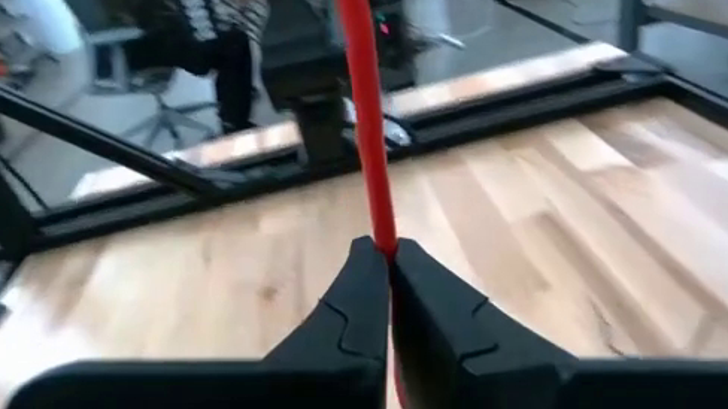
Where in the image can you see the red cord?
(355, 84)

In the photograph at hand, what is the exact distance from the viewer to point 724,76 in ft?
7.009

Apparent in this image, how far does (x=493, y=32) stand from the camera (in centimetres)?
320.3

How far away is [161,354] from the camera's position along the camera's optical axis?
36.5 cm

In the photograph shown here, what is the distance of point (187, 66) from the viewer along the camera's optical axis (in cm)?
218.3

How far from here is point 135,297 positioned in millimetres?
428

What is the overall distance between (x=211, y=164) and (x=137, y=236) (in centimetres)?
11.5

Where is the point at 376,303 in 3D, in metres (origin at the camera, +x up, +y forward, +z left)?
(-0.015, 0.074, -0.002)

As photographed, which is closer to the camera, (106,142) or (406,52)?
(106,142)

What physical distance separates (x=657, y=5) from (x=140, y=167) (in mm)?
1880

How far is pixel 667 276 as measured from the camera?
1.100 feet

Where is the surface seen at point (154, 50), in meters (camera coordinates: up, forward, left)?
(0.711, 2.134, 0.965)

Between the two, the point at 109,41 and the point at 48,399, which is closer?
the point at 48,399

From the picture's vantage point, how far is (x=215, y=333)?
1.222 ft

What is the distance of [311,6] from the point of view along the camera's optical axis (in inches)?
17.05

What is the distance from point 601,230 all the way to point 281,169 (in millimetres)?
320

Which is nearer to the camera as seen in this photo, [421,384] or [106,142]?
[421,384]

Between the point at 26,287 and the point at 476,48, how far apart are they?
2941mm
